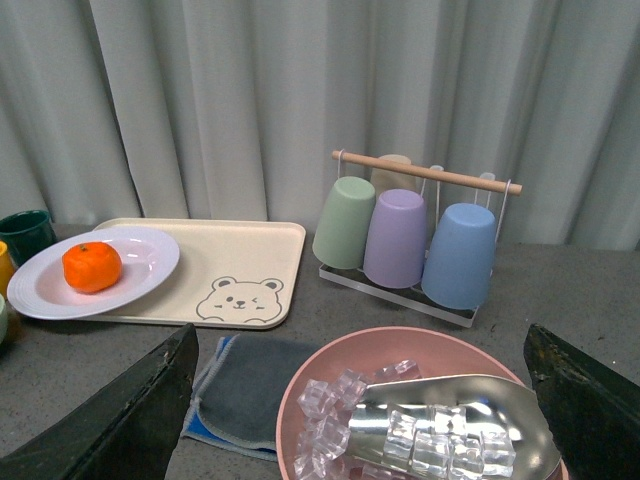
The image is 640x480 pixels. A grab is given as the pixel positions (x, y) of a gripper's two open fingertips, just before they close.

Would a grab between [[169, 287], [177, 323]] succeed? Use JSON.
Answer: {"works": false, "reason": "finger_hits_object"}

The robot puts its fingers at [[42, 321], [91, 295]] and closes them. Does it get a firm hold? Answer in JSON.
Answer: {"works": false, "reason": "too_narrow"}

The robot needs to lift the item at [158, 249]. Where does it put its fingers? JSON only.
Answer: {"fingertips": [[16, 329], [69, 302]]}

